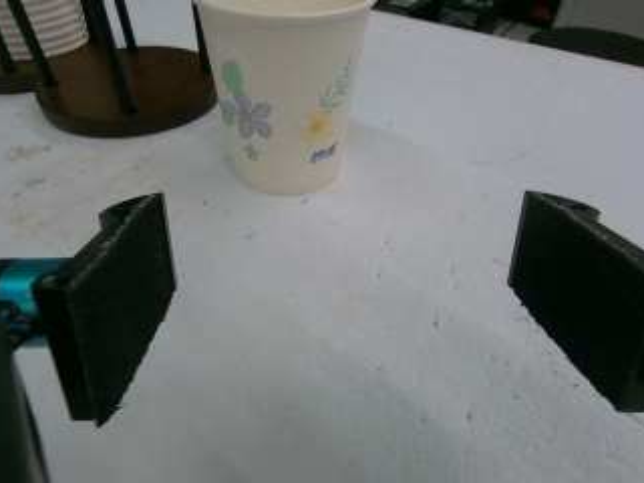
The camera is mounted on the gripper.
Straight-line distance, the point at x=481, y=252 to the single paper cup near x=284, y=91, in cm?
about 10.1 centimeters

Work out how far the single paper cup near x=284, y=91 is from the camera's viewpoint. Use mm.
about 161 millimeters

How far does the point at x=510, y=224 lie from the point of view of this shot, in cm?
about 19.3 centimeters

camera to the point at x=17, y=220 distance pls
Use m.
about 0.180 meters

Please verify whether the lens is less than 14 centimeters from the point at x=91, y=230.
no

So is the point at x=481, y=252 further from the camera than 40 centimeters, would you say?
no

